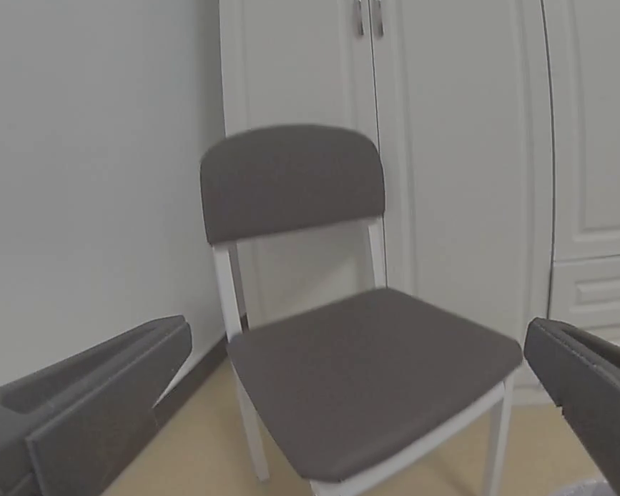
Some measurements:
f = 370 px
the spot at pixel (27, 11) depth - 21.2 in
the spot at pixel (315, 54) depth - 30.8 in
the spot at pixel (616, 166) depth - 25.9 in
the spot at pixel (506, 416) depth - 23.1 in
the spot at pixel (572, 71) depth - 24.3 in
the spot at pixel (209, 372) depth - 50.0 in
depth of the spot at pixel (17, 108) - 22.8 in
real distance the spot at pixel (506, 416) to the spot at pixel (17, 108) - 40.9 in
